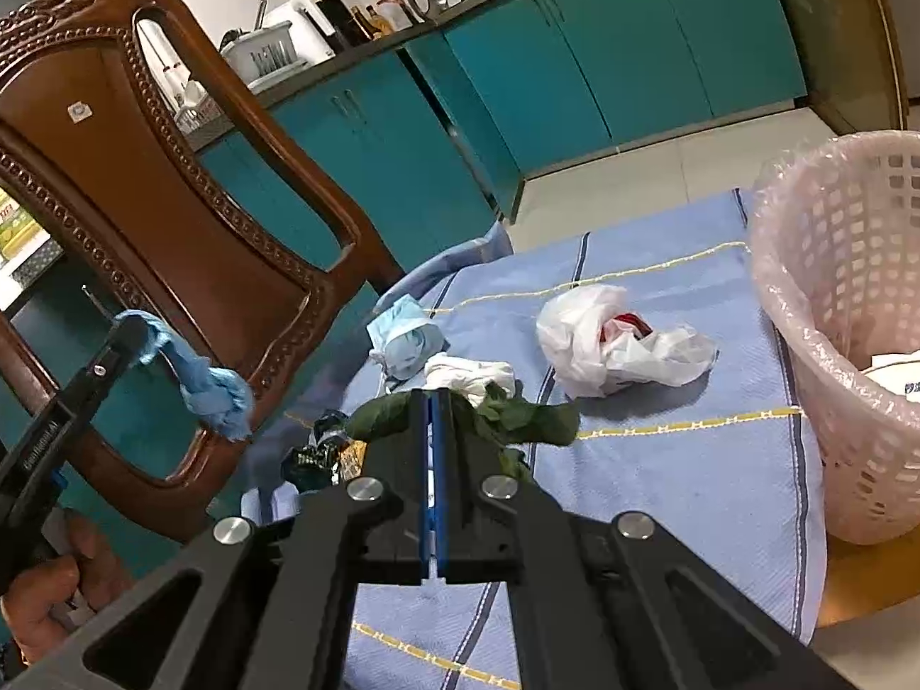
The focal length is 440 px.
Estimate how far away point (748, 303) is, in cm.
23.9
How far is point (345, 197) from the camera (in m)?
0.516
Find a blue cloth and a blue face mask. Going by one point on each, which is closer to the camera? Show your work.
Blue cloth: at (730, 488), depth ≈ 16.3 cm
Blue face mask: at (403, 338), depth ≈ 39.7 cm
Compare the depths: 16.3 < 39.7
Closer: blue cloth
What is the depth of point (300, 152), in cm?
48.8
